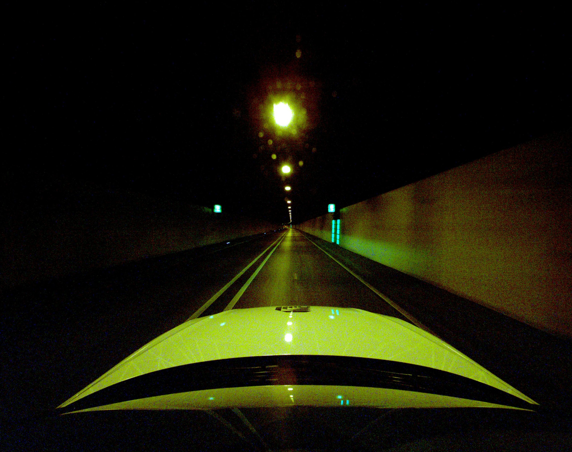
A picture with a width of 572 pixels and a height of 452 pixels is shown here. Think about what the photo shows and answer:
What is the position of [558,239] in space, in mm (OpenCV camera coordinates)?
(3391, 185, 2703)

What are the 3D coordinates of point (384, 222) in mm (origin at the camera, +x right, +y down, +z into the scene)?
(3459, -94, 7846)

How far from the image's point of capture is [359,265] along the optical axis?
7.92 meters

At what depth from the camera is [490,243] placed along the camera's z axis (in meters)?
3.62

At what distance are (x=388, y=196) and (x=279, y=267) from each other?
4669mm

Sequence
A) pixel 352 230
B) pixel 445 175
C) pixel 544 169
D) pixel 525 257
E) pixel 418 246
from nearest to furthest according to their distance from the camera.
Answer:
pixel 544 169
pixel 525 257
pixel 445 175
pixel 418 246
pixel 352 230

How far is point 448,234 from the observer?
4601 millimetres

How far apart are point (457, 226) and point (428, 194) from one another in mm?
1241

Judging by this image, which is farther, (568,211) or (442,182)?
(442,182)

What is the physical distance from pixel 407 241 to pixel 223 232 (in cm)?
1612

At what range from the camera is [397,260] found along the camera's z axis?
6.71m

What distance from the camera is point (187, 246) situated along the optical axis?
1273 centimetres

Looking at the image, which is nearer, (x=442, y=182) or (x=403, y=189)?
(x=442, y=182)

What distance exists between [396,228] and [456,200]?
253 centimetres

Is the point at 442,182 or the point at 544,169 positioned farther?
the point at 442,182

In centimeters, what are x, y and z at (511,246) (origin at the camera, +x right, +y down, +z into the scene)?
(339, 33, 327)

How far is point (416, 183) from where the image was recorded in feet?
19.3

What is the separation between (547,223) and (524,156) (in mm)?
1027

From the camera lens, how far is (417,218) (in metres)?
5.73

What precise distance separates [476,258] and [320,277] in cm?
378

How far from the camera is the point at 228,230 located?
2069cm

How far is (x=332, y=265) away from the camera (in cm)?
852

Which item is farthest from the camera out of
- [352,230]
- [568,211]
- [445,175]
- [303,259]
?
[352,230]
